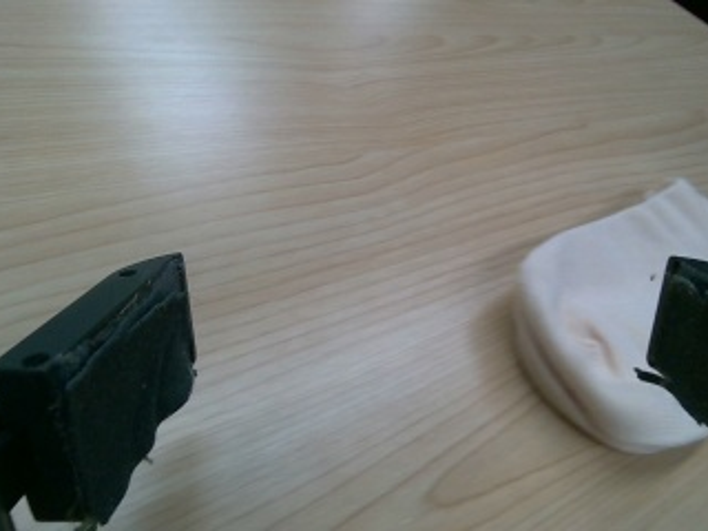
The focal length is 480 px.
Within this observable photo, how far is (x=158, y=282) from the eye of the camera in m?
0.08

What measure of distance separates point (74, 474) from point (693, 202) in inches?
10.67

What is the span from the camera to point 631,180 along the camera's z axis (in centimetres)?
25.6

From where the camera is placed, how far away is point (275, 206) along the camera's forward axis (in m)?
0.18

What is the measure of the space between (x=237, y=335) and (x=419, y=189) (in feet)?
0.34

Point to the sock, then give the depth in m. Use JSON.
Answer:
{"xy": [613, 299], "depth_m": 0.185}

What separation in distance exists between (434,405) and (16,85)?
191 mm

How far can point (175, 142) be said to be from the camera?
0.19 meters

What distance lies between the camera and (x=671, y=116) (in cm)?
32.2

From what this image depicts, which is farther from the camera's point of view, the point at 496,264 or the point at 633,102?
the point at 633,102

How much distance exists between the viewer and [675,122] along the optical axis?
0.32 meters

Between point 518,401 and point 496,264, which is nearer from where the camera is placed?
point 518,401

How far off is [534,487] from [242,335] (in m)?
0.10

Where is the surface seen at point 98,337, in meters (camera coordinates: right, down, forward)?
(-0.034, 0.010, 0.065)

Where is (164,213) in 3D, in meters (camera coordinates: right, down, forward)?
(-0.064, -0.018, 0.164)

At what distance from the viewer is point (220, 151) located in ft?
0.62

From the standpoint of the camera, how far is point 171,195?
17.0 centimetres

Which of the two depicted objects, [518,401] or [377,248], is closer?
[518,401]
